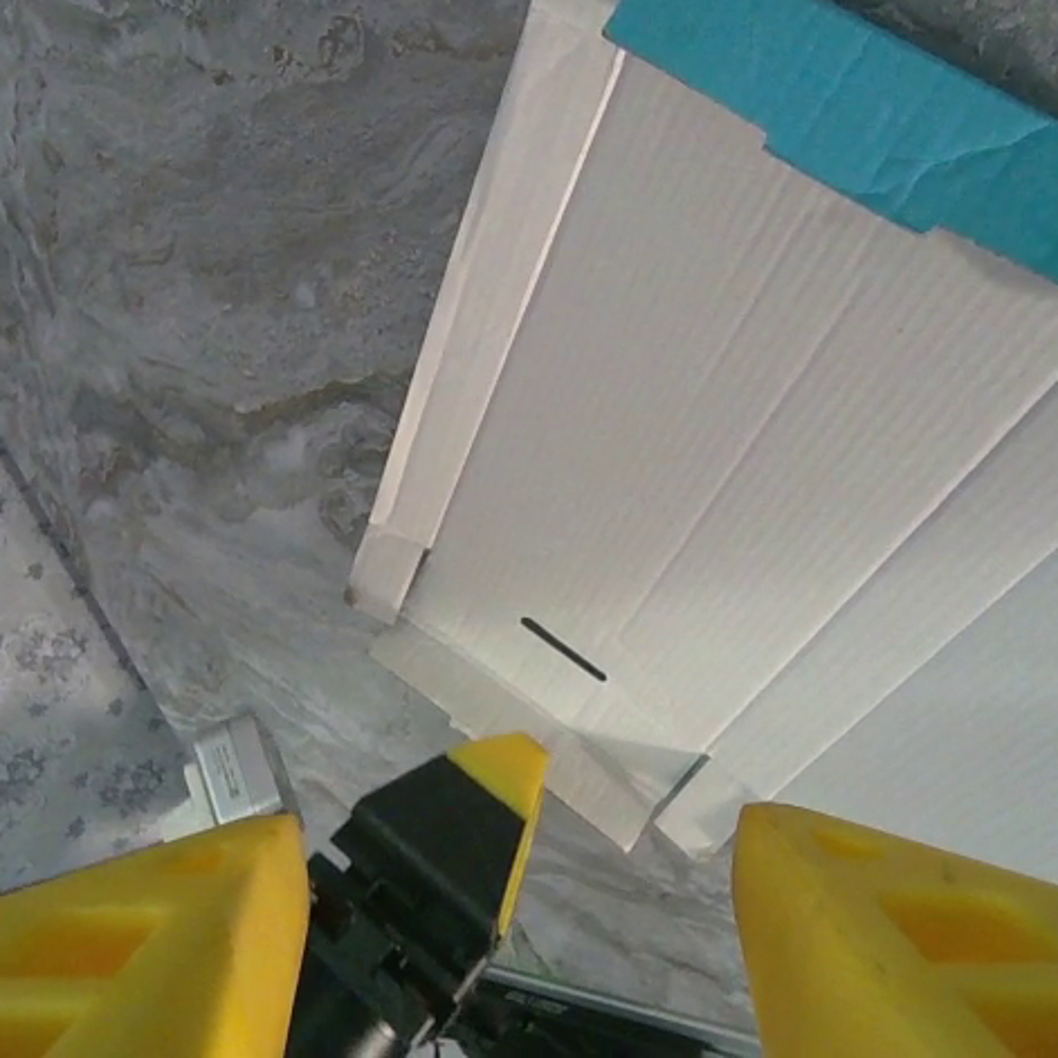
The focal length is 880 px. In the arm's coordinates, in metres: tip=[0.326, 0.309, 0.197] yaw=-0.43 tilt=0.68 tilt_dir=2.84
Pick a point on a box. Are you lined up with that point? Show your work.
Box: at (773, 502)
Spot straight below the gripper: (969, 373)
Error right in the picture ≈ -0.043 m
Error up in the picture ≈ -0.050 m
Picture right, in the arm's axes = (cos(yaw), sin(yaw)) = (cos(-0.43), sin(-0.43)) = (0.909, -0.417)
Picture up, in the arm's axes = (-sin(yaw), cos(yaw)) = (0.417, 0.909)
Move = error right · picture right + error up · picture up = -0.043 · (0.909, -0.417) + (-0.050) · (0.417, 0.909) = (-0.060, -0.028) m
Goal = tip + move = (0.326, 0.309) + (-0.060, -0.028) = (0.266, 0.281) m
Length of the move = √((-0.060)² + (-0.028)²) = 0.066 m
Lined up (within 0.02 m)? 0.066 ≥ 0.02, so no
